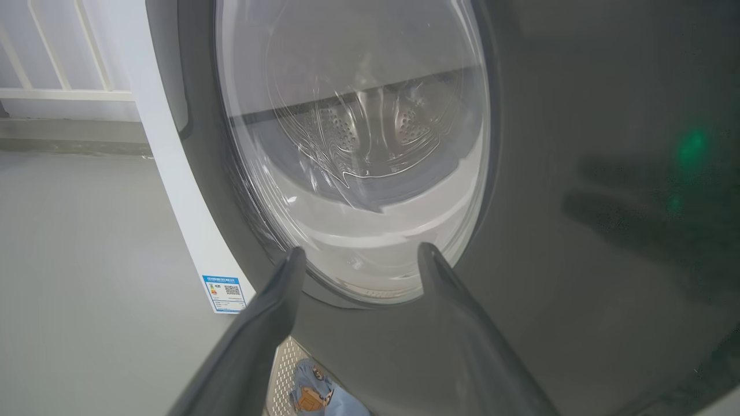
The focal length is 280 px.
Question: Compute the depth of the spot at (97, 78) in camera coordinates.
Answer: approx. 1.00 m

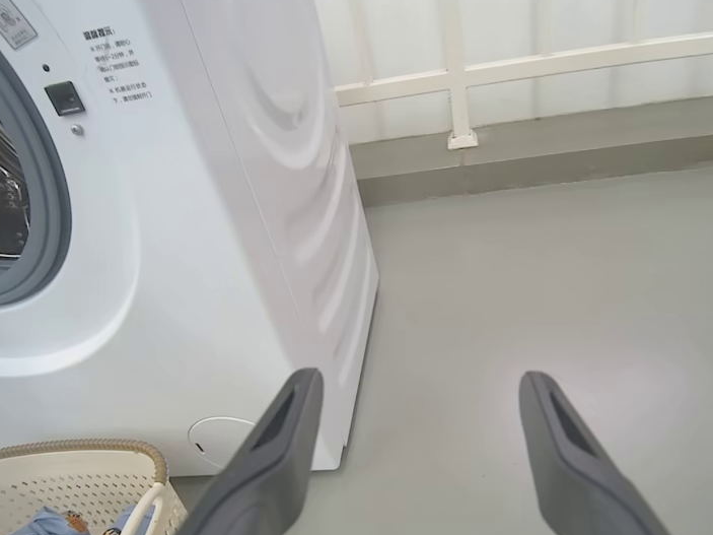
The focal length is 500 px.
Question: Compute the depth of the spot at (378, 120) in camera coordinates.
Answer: approx. 1.27 m

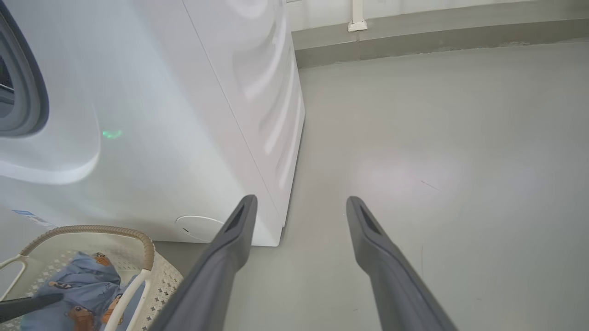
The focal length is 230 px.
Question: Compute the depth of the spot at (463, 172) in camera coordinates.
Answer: approx. 0.45 m

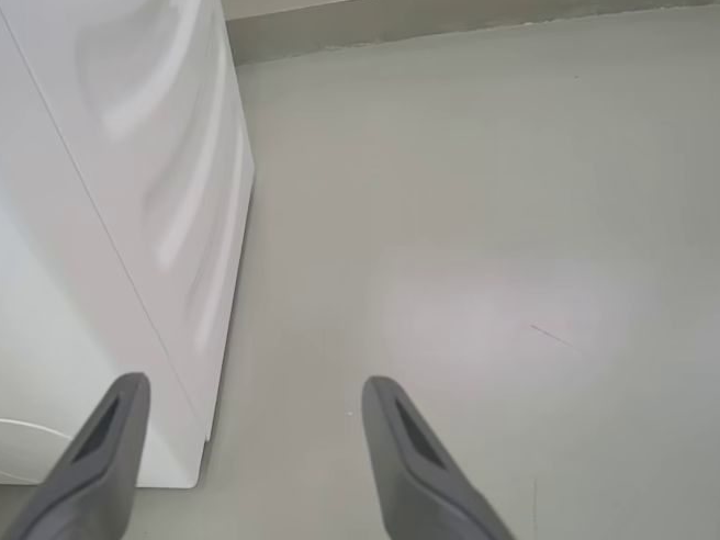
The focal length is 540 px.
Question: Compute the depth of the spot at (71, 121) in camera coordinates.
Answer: approx. 0.22 m

